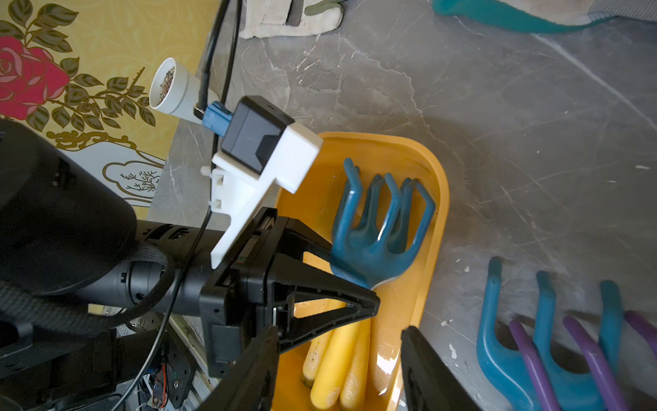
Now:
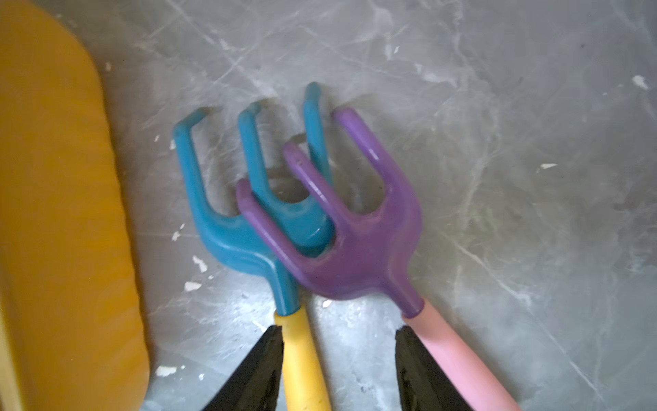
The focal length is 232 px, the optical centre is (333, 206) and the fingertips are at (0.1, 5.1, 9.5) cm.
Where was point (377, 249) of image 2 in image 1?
out of view
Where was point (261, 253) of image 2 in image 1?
[525, 391]
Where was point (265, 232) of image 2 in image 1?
[539, 382]
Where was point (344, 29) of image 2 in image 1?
out of view
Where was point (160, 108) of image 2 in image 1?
[468, 244]
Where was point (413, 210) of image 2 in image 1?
out of view
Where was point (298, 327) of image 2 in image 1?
out of view
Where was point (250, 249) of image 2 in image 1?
[516, 381]
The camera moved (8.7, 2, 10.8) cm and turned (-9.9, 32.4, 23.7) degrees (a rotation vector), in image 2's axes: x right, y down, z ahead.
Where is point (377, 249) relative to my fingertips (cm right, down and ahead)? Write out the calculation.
Same point in image 1: out of view, so can't triangulate
Depth ≈ 11.5 cm
Right of the camera = (x - centre x) × depth / focal length = (377 - 333) × 11.5 / 232 = 2.2 cm
Down from the camera = (y - centre y) × depth / focal length = (249 - 206) × 11.5 / 232 = 2.1 cm
Offset = (right, down, depth) - fingertips = (2.2, 2.1, 11.5) - (0.1, 5.1, 9.5) = (2.1, -3.0, 2.0) cm
Would the fingertips close on that exact spot? no
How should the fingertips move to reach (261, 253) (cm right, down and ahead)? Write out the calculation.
Same point in image 1: (525, 391)
Lens distortion: small
Without the rotation = (525, 391) rotated by (9.9, -32.4, -23.7) degrees = (388, 258)
Shift in x = 388 - 261 = 127 px
Pixels from centre = 388 - 333 = 55 px
Depth = (focal length × move right - pixels from centre × move ahead) / shift = (232 × 8.7 - 55 × 10.8) / 127 = (2018.4 - 594) / 127 = 1424.4 / 127 = 11.2 cm
Right of the camera = (x - centre x) × depth / focal length = (261 - 333) × 11.2 / 232 = -3.5 cm
Down from the camera = (y - centre y) × depth / focal length = (253 - 206) × 11.2 / 232 = 2.3 cm
Offset = (right, down, depth) - fingertips = (-3.5, 2.3, 11.2) - (0.1, 5.1, 9.5) = (-3.6, -2.8, 1.7) cm
Would the fingertips close on that exact spot? no
